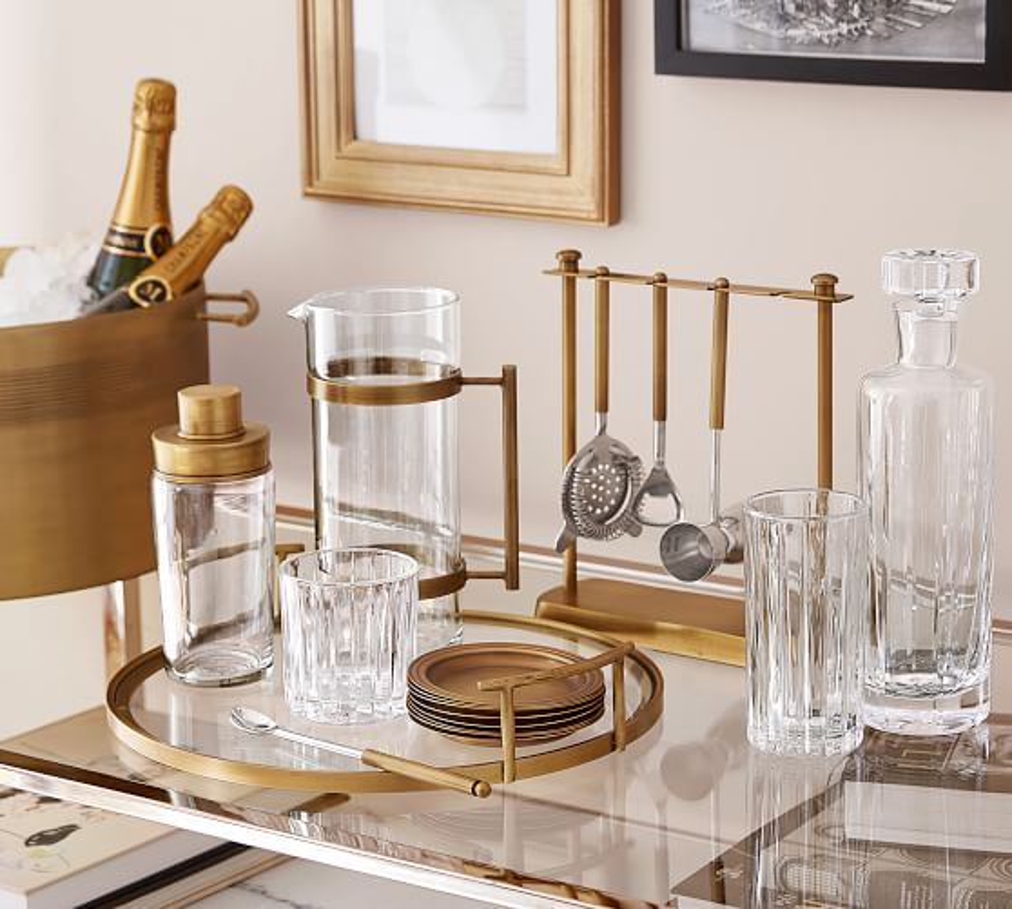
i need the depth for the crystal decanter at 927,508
182.0 cm.
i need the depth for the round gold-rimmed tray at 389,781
175.3 cm.
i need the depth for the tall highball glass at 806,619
177.0 cm.
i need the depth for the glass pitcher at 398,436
193.8 cm.
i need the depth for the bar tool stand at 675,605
198.6 cm.
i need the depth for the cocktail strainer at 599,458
195.5 cm.
